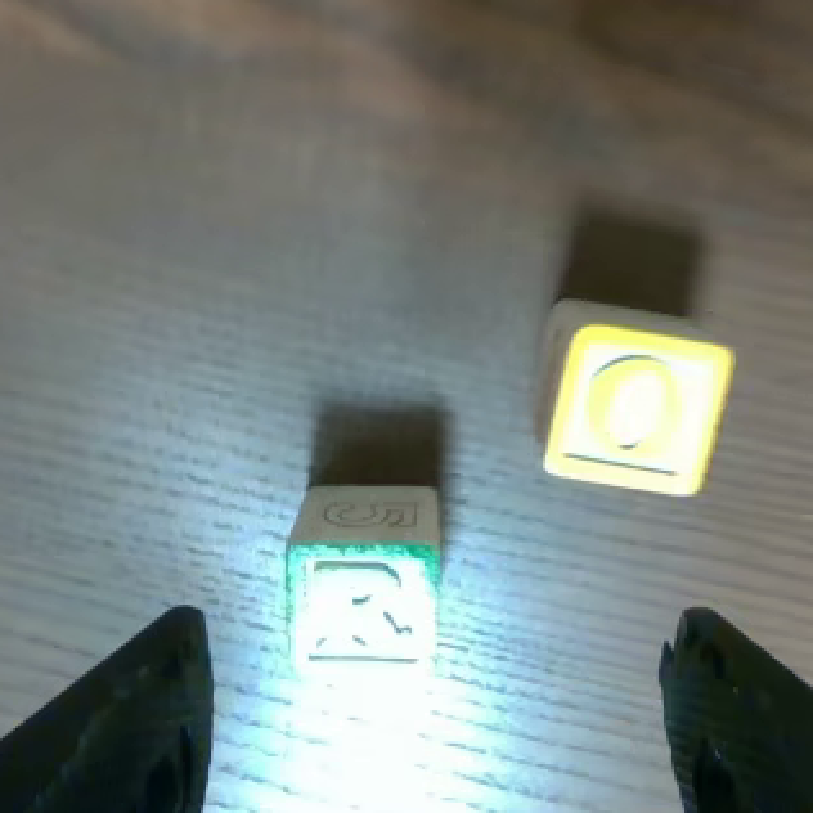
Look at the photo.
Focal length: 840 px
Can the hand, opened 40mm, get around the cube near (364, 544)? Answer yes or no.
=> Yes
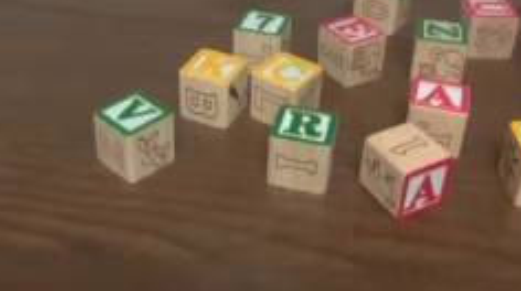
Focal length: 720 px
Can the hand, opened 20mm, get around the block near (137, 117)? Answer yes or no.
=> No
